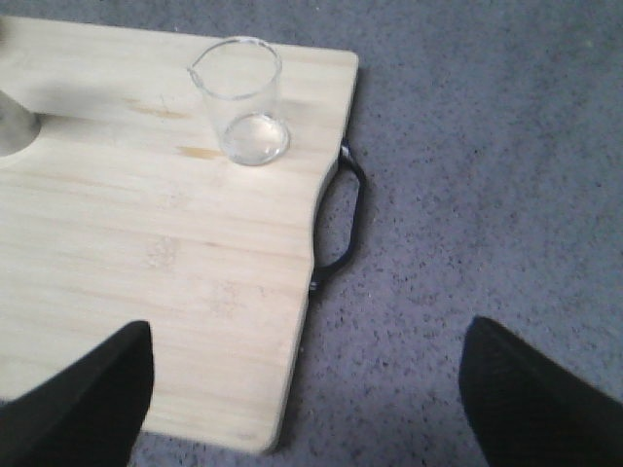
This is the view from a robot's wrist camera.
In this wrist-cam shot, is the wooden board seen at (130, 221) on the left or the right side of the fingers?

I'm going with left.

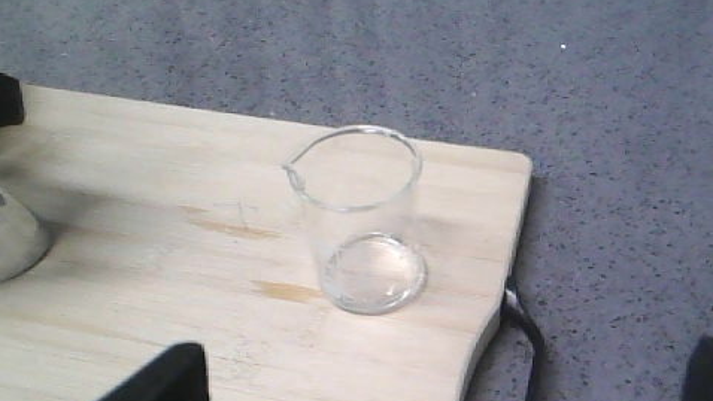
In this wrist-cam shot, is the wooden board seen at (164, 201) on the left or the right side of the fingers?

I'm going with left.

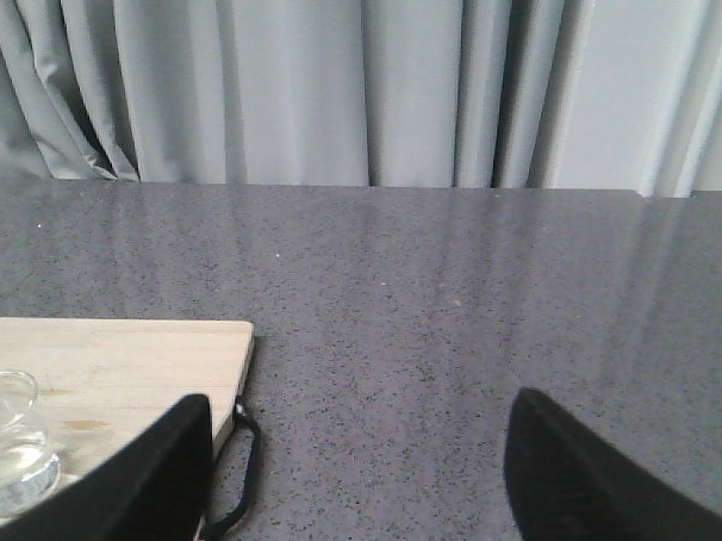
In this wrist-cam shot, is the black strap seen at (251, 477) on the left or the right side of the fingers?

I'm going with left.

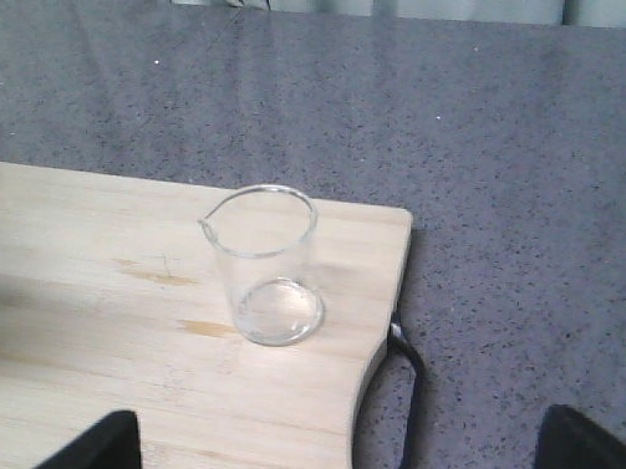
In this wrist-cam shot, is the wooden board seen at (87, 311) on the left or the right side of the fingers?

I'm going with left.

